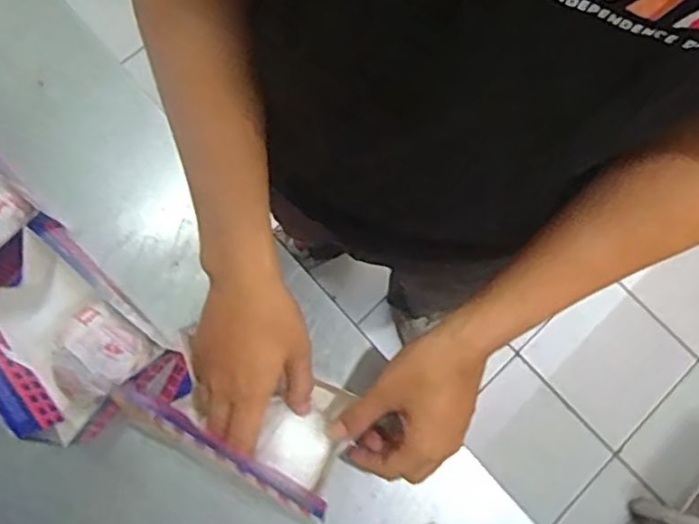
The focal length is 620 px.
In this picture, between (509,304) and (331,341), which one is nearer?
(509,304)

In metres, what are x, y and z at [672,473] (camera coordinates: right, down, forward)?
(0.648, 0.421, 1.266)

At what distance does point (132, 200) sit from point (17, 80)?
0.187 metres

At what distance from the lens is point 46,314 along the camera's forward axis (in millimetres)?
592

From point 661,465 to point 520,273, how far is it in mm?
1063

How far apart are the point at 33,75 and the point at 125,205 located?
0.184 meters

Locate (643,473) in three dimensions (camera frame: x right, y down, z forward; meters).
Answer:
(0.603, 0.430, 1.295)

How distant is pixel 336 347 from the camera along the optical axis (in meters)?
0.600

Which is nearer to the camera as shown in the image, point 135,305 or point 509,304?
point 509,304

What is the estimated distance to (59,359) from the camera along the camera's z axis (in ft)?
1.787

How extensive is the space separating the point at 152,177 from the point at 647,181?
0.469 meters

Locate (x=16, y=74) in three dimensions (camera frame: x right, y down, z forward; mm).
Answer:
(-354, -201, 655)

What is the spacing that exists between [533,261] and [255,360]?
22.0cm

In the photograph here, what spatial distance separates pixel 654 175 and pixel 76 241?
506mm

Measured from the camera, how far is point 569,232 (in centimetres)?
42.8

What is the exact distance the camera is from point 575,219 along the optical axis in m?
0.426

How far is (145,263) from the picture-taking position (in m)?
0.606

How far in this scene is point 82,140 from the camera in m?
0.645

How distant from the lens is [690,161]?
37.6cm

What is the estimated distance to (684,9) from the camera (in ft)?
0.722
